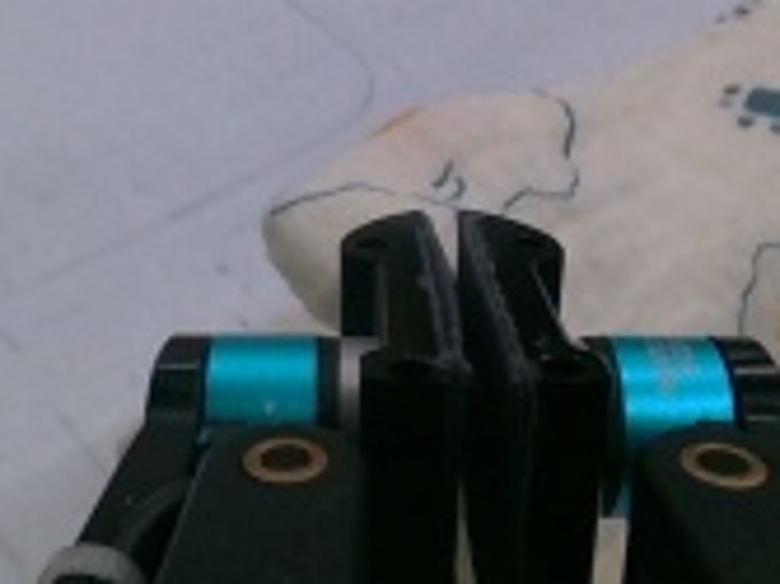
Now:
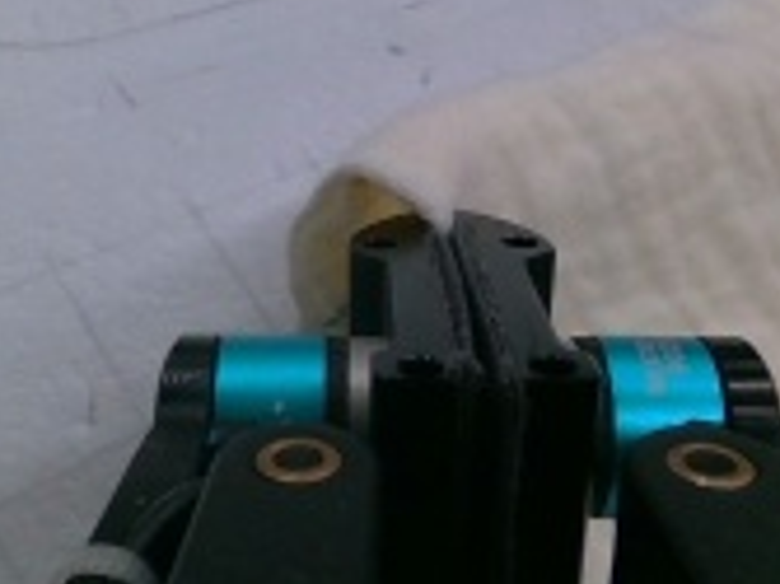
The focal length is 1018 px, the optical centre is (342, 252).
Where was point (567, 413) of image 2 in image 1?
on the gripper
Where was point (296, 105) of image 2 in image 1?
[144, 326]
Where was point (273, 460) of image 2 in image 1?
on the gripper
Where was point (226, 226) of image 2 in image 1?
[91, 429]
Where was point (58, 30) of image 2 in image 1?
out of view
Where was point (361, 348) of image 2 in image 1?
on the gripper
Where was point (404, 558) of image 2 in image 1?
on the gripper
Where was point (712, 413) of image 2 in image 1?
on the gripper
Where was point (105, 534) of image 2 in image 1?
on the gripper
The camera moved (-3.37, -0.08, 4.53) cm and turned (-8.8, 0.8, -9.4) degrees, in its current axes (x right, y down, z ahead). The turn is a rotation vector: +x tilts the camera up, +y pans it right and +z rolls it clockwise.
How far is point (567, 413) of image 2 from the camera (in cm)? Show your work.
Match in image 1: it moves with the camera, so can't triangulate
Estimated depth ≈ 7.6 cm
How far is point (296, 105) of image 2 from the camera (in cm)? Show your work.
Match in image 1: (144, 326)
Lens distortion: small
Corrected for the turn = (144, 326) rotated by (8.8, -0.8, 9.4) degrees = (132, 135)
Shift in x = 132 - 296 = -164 px
Pixels from centre = 132 - 342 = -210 px
Depth = (focal length · move right - pixels from centre · move ahead) / shift = (1018 · (-3.37) - (-210) · 4.53) / (-164) = (-3430.66 - (-951.3)) / (-164) = -2479.36 / (-164) = 15.1 cm
